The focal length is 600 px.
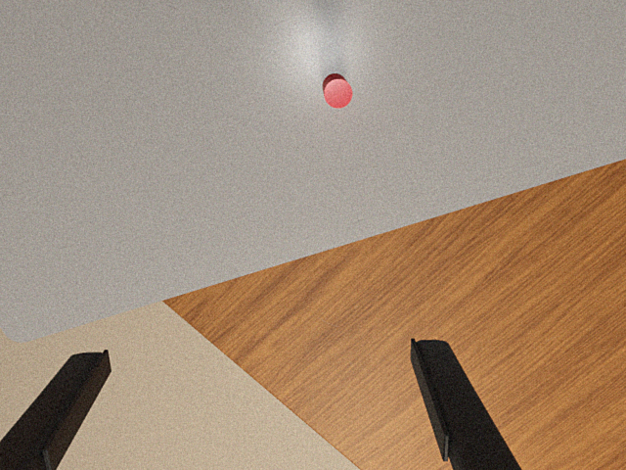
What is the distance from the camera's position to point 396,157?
45.5cm

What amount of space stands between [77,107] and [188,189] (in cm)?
10.0

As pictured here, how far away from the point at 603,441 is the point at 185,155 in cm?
44.4

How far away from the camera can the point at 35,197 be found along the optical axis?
0.46 metres

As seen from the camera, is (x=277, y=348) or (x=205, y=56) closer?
(x=205, y=56)

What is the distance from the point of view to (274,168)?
45.8cm

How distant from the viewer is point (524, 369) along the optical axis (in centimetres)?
51.6

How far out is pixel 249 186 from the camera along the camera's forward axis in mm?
462

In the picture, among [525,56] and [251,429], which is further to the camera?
[251,429]

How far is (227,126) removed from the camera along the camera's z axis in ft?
1.47

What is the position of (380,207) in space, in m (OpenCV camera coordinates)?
(0.053, -0.022, 0.468)

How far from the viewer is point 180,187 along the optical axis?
462mm

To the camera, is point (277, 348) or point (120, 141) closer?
point (120, 141)

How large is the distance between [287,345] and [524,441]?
0.23m

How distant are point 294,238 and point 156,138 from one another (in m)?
0.13

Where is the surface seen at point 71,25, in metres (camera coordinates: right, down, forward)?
(-0.171, -0.148, 0.424)

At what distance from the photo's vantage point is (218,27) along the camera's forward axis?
0.42 m
